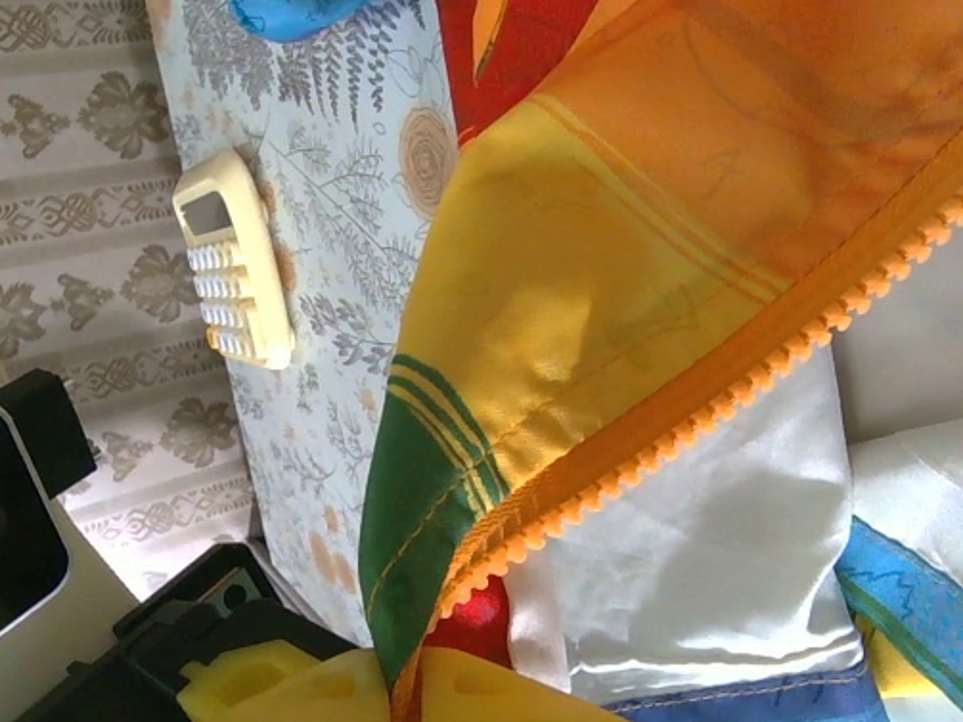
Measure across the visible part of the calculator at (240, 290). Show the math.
Physical size ≈ 12.2 cm
Endpoints: (207, 160), (260, 366)
Size in the image = √((260 - 207)² + (366 - 160)²) = 213 px
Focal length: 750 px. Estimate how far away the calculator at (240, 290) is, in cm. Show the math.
Distance from the camera = focal length · physical size / size in the image = 750 · 12.2 / 213 = 43.0 cm
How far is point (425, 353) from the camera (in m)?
0.10
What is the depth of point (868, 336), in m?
0.15
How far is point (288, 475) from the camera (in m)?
0.55
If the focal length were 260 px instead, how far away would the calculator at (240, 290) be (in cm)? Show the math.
Distance from the camera = focal length · physical size / size in the image = 260 · 12.2 / 213 = 14.9 cm
